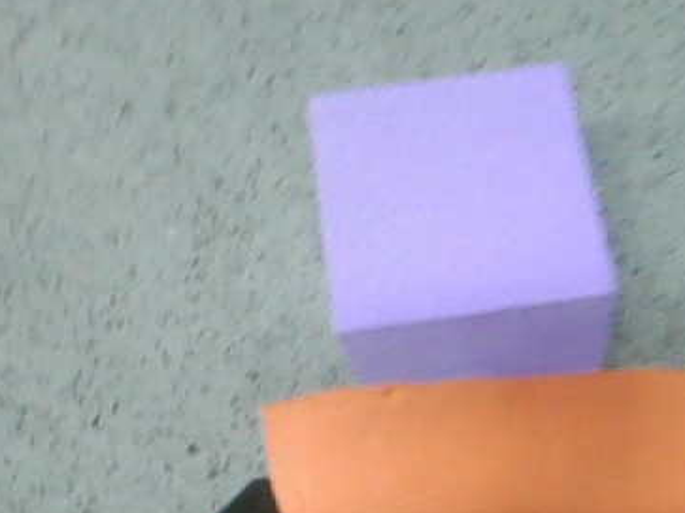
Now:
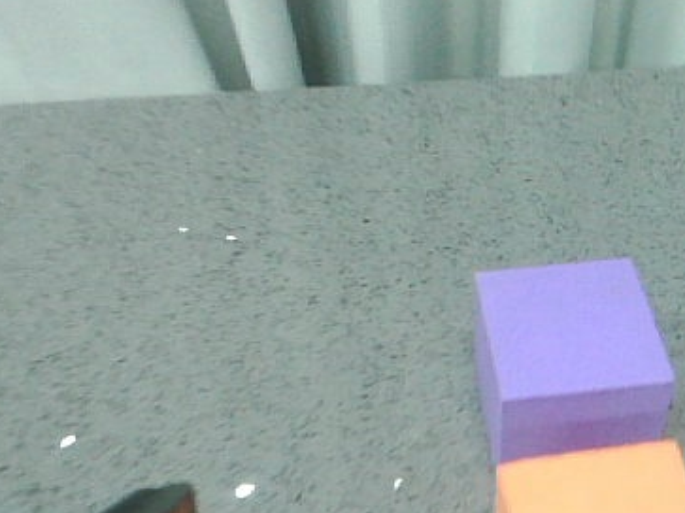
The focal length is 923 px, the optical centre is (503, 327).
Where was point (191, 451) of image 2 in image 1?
out of view
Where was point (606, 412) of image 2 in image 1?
[511, 332]
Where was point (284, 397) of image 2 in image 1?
[80, 264]
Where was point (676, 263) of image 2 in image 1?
[665, 29]
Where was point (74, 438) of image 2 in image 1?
out of view
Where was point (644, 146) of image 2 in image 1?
out of view
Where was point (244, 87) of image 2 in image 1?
out of view
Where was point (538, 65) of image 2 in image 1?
out of view
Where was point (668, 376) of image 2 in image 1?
[606, 284]
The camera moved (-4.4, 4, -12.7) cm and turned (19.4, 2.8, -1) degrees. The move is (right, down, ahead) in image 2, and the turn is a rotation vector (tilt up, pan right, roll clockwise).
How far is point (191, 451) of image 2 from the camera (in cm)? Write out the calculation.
Match in image 1: out of view, so can't triangulate
Depth ~ 36.0 cm
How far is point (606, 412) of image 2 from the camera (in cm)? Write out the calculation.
Match in image 1: (511, 332)
Lens distortion: small
Without the rotation = (511, 332) rotated by (-19.4, -2.8, 1) degrees = (462, 658)
Shift in y = 658 - 412 = 246 px
Pixels from centre = 658 - 327 = 331 px
Depth = (focal length * move down - pixels from centre * move ahead) / shift = (923 * 4 - 331 * (-12.7)) / 246 = (3692 - (-4203.7)) / 246 = 7895.7 / 246 = 32.1 cm
